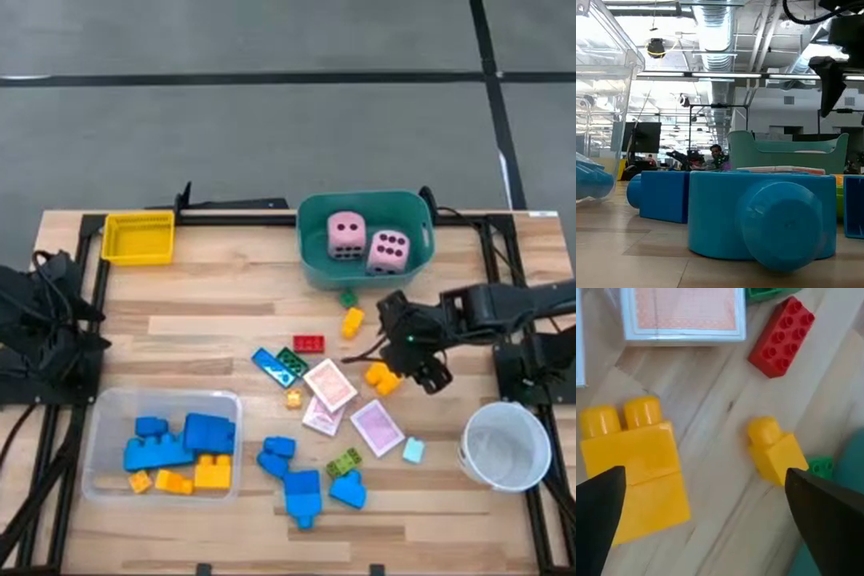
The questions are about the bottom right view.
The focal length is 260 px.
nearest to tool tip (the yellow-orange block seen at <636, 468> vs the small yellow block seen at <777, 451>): the yellow-orange block
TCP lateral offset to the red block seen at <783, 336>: 0.076 m right
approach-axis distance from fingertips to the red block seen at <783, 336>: 0.142 m
